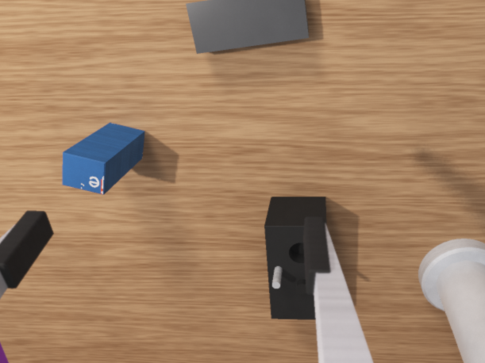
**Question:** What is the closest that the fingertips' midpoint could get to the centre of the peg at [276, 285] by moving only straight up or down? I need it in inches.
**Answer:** approx. 7.2 inches

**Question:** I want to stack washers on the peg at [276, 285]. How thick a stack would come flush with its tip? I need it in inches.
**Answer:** approx. 1.0 inches

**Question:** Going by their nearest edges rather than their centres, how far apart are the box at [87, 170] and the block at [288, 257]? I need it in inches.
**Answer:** approx. 5.6 inches

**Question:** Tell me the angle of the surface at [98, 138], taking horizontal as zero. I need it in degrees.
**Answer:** approx. 90°

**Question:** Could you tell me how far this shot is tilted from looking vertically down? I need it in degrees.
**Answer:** approx. 27°

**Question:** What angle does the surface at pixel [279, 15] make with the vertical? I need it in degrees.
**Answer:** approx. 90°

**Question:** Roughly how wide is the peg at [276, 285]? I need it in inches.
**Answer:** approx. 0.3 inches

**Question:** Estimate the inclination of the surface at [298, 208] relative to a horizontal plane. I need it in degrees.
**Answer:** approx. 90°

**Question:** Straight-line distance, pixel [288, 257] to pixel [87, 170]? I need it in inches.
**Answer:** approx. 7.8 inches

